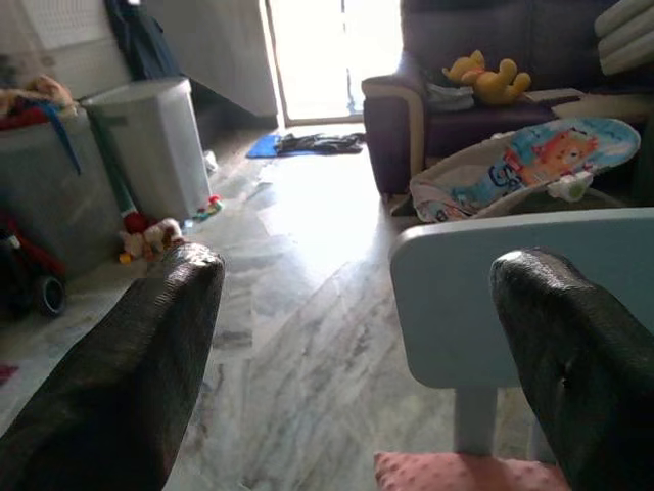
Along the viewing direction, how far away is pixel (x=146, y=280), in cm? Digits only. 7.9
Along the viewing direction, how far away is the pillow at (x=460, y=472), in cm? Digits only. 46.1
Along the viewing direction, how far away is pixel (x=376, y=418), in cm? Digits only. 93.0
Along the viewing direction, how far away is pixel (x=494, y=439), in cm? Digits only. 47.9
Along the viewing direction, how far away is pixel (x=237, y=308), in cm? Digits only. 127.2
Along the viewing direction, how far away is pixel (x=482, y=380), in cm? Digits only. 43.7
